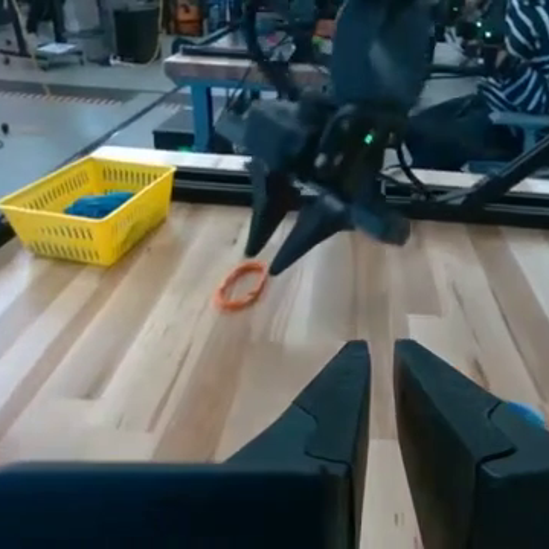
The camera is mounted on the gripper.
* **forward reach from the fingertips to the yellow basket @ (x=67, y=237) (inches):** 13.7
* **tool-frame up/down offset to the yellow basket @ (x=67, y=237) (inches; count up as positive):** -2.6
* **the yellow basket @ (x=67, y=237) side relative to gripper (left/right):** left
